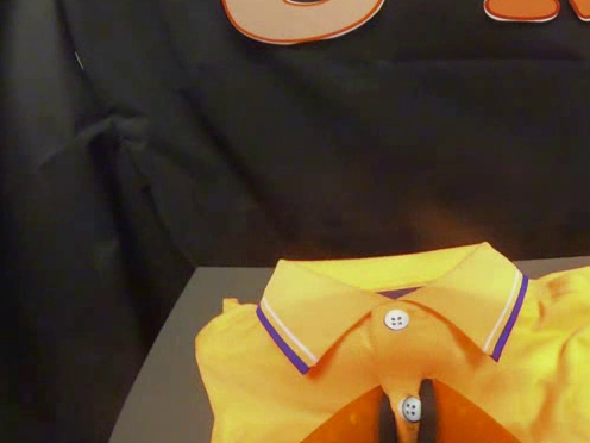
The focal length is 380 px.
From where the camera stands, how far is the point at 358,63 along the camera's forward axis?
56.9 centimetres

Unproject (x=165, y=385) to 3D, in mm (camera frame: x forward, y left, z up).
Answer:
(265, 112, -142)

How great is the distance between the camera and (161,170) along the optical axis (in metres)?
0.842

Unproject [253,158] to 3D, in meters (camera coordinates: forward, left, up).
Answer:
(0.760, 0.087, 0.141)

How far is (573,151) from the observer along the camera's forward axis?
53.9cm

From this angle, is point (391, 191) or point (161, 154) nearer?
point (391, 191)

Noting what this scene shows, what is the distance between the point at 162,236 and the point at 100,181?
23.9 centimetres

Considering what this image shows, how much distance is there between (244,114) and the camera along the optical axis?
701 millimetres

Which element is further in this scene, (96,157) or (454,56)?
(96,157)

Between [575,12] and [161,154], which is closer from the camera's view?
[575,12]

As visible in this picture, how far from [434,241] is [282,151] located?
371 mm

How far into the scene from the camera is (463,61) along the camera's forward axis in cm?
51.2

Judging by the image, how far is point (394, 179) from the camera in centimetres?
68.8

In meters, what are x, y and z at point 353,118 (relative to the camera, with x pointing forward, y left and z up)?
(0.636, -0.094, 0.203)

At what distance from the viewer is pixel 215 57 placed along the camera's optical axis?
638 mm

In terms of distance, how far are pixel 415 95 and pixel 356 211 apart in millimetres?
292

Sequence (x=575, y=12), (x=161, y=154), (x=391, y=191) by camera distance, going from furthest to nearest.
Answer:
(x=161, y=154) > (x=391, y=191) > (x=575, y=12)

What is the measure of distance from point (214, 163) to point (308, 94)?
278 mm

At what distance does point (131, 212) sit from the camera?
0.887 m

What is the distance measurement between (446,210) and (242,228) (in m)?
0.464

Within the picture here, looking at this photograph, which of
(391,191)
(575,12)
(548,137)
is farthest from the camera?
(391,191)

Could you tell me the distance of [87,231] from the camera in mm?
796

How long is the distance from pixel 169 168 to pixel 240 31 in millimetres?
384
